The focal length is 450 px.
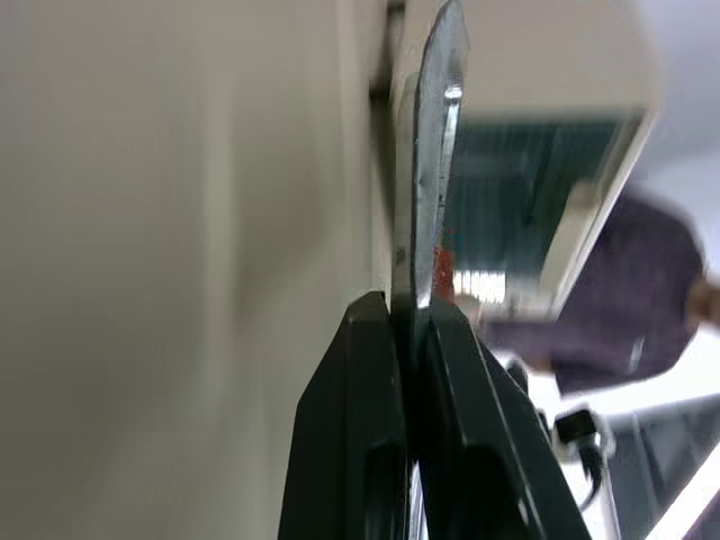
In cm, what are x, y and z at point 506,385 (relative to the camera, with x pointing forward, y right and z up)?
(6.4, 2.1, -1.6)

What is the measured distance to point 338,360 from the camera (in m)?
0.069

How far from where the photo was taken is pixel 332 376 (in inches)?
2.66

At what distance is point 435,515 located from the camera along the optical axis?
6.4 centimetres

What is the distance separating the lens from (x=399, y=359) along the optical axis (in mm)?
74

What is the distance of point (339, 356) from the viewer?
2.75 inches

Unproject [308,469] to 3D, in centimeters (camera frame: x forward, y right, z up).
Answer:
(5.9, -0.7, -2.6)

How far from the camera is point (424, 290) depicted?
0.236 ft

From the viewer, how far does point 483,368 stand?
65mm

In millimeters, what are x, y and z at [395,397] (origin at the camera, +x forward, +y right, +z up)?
(62, 5, -17)

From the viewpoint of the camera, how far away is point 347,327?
72 mm

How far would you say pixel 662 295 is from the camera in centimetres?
95.3
